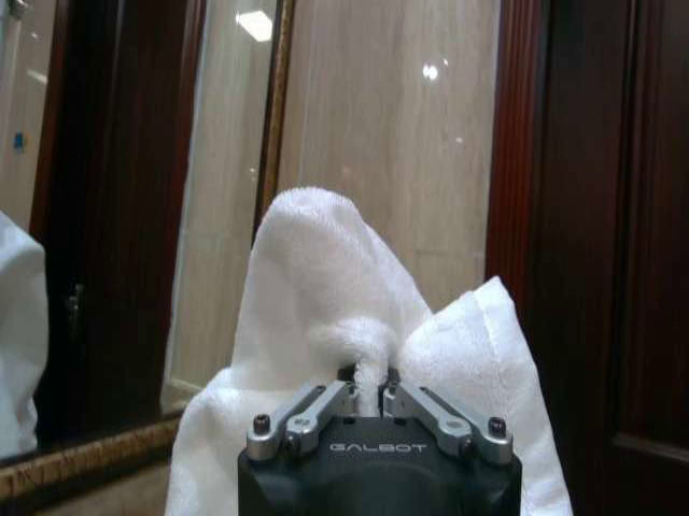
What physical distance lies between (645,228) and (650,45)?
23.1 centimetres

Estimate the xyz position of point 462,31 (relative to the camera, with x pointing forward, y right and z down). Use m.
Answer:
(0.656, 0.214, -0.326)

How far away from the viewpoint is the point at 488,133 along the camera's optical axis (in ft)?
2.020

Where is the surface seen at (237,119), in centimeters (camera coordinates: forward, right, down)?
(87.6, -27.6, -26.8)

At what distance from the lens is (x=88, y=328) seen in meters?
1.161

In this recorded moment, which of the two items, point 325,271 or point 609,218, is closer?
point 325,271

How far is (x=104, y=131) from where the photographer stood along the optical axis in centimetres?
130.9

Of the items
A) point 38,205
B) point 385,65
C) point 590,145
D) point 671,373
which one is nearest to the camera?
point 671,373

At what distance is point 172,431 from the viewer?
0.492m

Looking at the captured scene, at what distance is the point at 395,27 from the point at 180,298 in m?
0.702

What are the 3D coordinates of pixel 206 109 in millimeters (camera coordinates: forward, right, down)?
(920, -371, -303)

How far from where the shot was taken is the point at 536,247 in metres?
0.566

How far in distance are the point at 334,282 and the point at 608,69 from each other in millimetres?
665

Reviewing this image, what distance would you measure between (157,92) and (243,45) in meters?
0.471

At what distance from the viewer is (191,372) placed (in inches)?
33.68

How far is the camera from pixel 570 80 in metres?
0.631

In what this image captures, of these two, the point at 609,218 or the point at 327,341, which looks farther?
the point at 609,218

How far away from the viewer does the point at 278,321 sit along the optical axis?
0.213m

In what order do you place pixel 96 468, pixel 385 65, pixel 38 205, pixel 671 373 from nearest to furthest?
pixel 96 468
pixel 671 373
pixel 385 65
pixel 38 205

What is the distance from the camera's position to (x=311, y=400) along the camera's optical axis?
0.153m

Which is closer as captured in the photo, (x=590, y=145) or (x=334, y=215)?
(x=334, y=215)

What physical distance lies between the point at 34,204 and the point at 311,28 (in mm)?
1112

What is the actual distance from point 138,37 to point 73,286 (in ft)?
2.373
